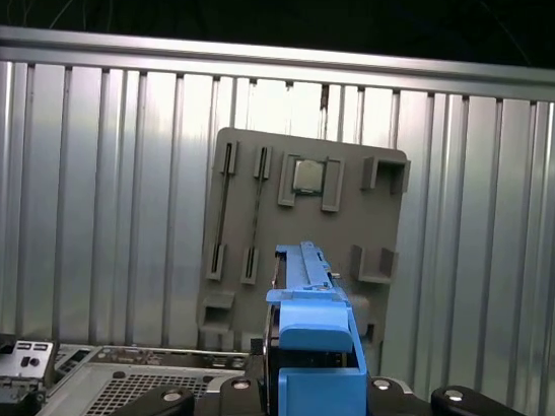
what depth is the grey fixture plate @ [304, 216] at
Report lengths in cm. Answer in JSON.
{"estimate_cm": 43.3}

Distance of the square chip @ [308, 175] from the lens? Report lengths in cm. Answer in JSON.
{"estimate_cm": 42.4}

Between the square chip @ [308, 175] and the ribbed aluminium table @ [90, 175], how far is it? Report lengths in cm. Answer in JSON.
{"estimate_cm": 23.4}

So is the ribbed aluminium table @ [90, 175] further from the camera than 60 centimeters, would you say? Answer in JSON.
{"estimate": false}

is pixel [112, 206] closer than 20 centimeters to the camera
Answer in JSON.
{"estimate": false}

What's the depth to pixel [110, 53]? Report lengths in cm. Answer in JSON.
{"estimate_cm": 42.9}

